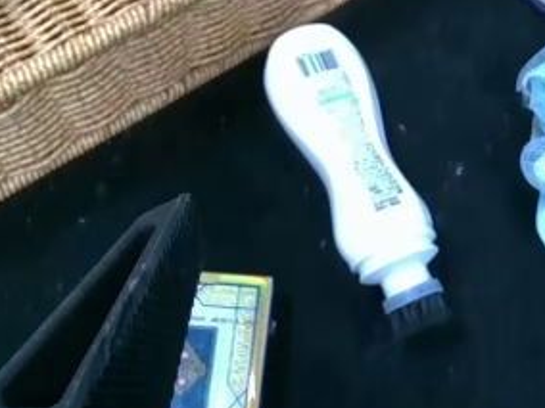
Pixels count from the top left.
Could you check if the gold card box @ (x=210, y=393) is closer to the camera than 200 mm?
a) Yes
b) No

b)

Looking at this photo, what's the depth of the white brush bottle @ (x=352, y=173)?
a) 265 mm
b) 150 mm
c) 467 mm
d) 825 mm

a)

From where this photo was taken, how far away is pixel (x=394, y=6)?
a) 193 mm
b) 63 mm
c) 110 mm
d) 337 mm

d)

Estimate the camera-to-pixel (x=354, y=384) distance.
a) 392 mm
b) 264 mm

b)

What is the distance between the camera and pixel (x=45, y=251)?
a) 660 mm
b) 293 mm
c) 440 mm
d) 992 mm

b)

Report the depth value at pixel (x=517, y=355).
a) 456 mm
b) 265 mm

b)

